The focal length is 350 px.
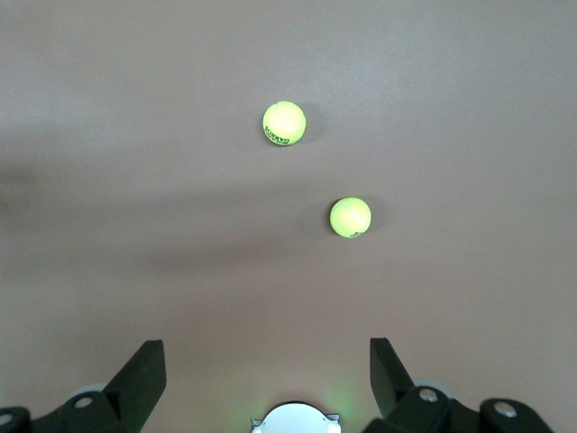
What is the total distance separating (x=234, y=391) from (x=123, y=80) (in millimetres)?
628

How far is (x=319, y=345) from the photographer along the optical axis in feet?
2.25

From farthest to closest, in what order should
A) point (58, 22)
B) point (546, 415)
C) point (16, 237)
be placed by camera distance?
point (546, 415), point (16, 237), point (58, 22)

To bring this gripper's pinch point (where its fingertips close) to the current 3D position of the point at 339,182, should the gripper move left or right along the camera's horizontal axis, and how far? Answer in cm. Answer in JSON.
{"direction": "right", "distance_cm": 9.6}

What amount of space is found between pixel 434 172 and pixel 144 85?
51.1 cm

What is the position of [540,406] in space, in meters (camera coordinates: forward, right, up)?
(0.706, 0.510, -0.384)

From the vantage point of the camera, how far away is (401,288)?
0.65 meters

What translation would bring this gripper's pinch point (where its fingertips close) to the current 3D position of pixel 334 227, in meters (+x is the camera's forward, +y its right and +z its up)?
(0.423, 0.084, 0.043)

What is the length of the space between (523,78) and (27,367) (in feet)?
3.54

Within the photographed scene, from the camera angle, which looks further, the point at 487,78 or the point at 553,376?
the point at 553,376

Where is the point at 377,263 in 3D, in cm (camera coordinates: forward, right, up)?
(64.2, 15.9, -8.4)

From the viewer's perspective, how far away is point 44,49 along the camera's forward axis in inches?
22.36

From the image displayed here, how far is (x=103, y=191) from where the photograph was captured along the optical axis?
2.041 ft

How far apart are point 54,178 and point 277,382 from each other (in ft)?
1.89

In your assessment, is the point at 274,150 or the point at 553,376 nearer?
the point at 274,150

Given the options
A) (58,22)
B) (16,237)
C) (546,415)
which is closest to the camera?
(58,22)

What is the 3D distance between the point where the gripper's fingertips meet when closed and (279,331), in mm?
542

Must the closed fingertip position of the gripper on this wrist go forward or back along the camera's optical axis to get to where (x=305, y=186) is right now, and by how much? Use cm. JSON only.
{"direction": "forward", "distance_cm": 44.7}

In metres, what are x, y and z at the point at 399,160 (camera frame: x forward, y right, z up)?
(0.595, 0.187, 0.099)

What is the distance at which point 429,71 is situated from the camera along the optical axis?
22.03 inches

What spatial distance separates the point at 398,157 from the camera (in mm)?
595

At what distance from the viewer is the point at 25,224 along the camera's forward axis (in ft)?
2.10

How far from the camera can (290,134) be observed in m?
0.54

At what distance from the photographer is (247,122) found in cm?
58.8

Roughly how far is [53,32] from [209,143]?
30.3cm

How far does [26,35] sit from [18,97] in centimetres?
10.1

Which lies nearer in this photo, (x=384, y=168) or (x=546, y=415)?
(x=384, y=168)
